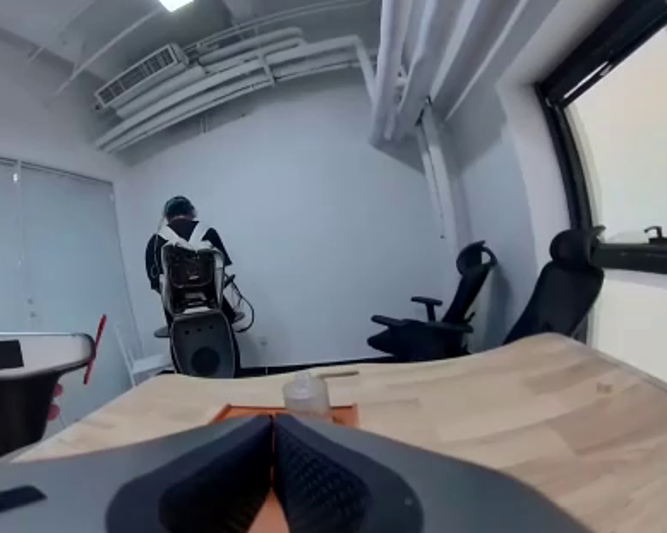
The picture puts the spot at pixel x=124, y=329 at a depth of 2.0 m.
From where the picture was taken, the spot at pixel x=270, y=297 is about 2.3 m away.
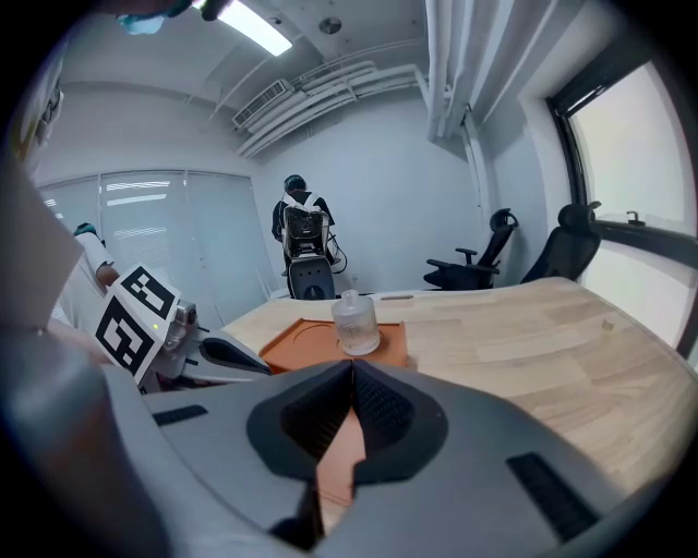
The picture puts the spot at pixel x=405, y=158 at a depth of 1.7 m.
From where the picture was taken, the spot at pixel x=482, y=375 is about 0.2 m away.
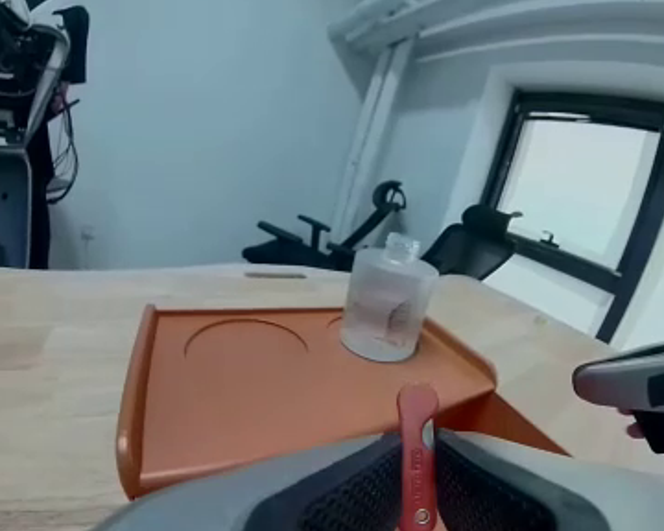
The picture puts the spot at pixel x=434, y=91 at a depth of 1.5 m.
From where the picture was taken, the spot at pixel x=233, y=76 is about 1.6 m away.
